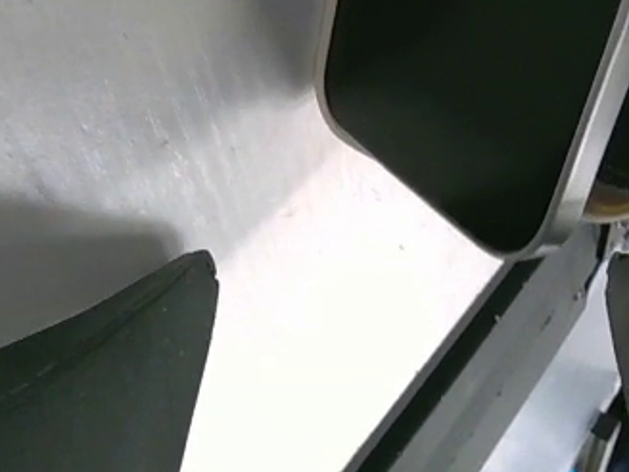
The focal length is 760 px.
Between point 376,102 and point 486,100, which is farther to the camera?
point 376,102

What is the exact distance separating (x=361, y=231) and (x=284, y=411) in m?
0.06

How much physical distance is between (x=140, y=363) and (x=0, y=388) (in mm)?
27

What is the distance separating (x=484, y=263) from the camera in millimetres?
306

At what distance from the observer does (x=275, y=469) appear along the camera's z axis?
0.751 ft

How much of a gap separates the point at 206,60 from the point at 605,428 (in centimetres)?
83.4

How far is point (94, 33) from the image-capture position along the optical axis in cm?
11.3

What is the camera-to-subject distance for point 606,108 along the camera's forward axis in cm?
10.0

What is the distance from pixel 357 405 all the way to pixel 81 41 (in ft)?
0.58

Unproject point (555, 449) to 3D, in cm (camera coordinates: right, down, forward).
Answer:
(21.8, 19.3, 67.1)

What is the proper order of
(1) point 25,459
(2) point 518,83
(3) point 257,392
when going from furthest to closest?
1. (3) point 257,392
2. (2) point 518,83
3. (1) point 25,459

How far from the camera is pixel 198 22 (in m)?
0.13

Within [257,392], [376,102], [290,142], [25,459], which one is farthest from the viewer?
[257,392]

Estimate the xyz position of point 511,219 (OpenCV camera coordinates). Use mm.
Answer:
(30, -3, 113)

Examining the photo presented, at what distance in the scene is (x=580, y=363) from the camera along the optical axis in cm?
57.9

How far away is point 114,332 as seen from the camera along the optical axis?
108 mm

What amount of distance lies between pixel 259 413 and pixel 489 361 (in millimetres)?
187

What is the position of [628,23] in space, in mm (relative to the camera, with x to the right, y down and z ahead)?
(41, -28, 92)

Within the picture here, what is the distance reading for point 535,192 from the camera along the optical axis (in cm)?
10.9

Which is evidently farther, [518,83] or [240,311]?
[240,311]

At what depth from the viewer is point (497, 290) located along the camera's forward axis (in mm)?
340

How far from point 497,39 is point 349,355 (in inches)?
5.79

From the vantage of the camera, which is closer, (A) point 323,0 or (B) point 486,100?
(B) point 486,100
